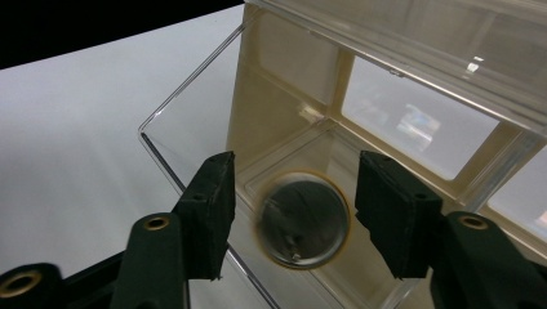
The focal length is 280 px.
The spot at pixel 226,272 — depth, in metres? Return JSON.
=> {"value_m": 0.171}
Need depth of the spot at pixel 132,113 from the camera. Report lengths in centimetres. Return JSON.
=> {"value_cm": 27.6}
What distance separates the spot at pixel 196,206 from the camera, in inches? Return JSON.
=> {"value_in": 2.7}
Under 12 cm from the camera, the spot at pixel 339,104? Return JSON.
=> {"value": false}
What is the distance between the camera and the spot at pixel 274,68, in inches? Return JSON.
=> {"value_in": 7.2}
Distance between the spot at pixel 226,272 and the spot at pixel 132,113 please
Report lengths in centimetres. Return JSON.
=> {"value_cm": 18.9}
